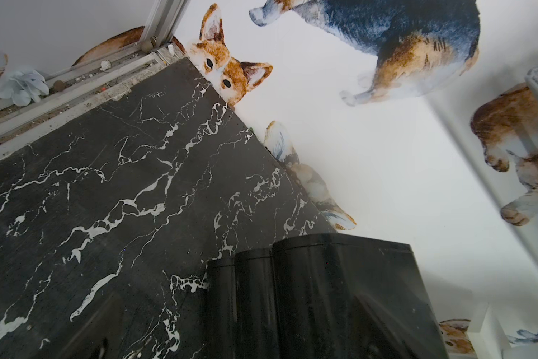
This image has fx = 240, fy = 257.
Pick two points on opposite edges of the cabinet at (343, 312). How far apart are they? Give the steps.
Physical span ≈ 21.9 cm
Edges: (208, 312), (432, 312)
Span in the image = 432 − 208 = 224 px
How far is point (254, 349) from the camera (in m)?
0.206
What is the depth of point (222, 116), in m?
0.438
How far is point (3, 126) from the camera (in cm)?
25.5
